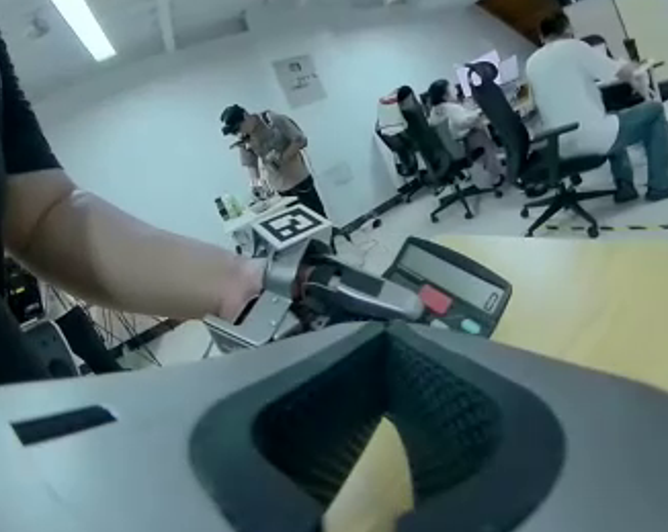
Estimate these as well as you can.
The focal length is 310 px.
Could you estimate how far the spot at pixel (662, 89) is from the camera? Seen from the camera, the spot at pixel (662, 89) lies at a depth of 4.3 ft.
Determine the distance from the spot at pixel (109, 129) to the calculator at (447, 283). From the spot at pixel (109, 129) to the calculator at (447, 283) it is 12.5 ft.
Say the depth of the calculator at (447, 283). The calculator at (447, 283) appears at a camera distance of 0.9 ft.
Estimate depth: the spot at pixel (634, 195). The depth of the spot at pixel (634, 195) is 4.4 ft.
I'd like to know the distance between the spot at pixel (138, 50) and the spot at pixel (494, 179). The direct distance between the spot at pixel (138, 50) and the spot at pixel (494, 179) works out to 13.7 ft.
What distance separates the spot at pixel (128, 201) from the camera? The distance from the camera to the spot at pixel (128, 201) is 9.9 ft.
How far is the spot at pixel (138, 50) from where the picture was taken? Along the camera's viewing axis, the spot at pixel (138, 50) is 8.8 ft out.
